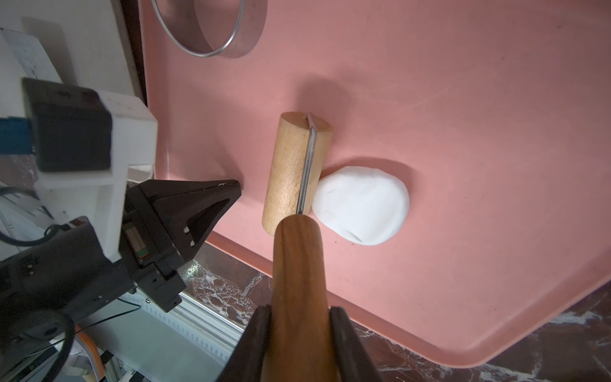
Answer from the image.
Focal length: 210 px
If I'm looking through this camera, how far away is the wooden roller located at (295, 172)?
a: 3.9 inches
b: 6.0 inches
b: 6.0 inches

closer one? point (551, 348) / point (331, 21)
a: point (331, 21)
b: point (551, 348)
a: point (331, 21)

How much more distant from the viewpoint is point (492, 201) than point (291, 369)?
a: 3.7 inches
b: 8.9 inches
c: 5.7 inches
a: 3.7 inches

